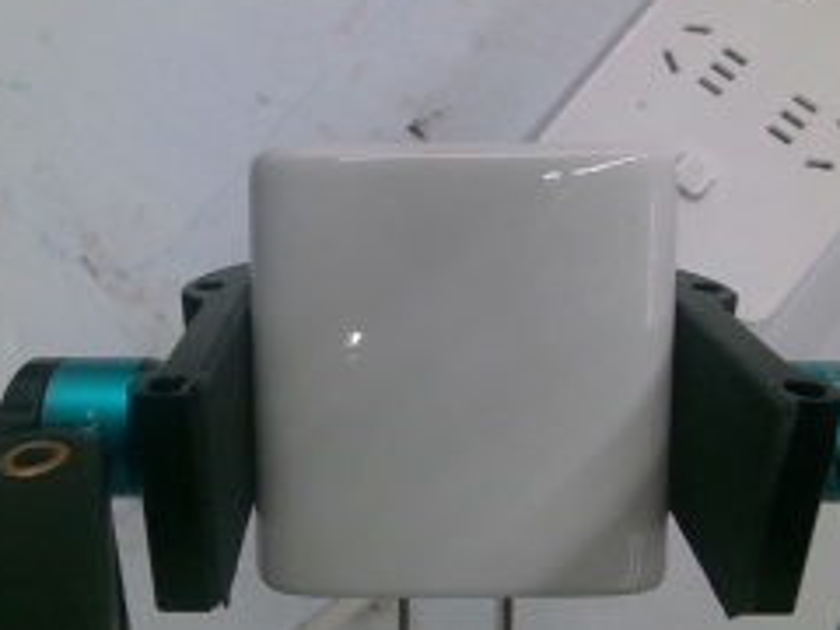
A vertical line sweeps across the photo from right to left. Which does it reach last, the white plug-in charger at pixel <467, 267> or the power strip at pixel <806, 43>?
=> The white plug-in charger.
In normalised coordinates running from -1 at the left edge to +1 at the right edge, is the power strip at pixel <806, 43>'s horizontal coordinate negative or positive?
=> Positive.
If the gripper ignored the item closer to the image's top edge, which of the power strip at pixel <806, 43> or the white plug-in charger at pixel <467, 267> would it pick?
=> The white plug-in charger.
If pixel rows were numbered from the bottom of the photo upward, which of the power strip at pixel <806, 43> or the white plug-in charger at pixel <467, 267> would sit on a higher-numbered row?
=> The power strip.
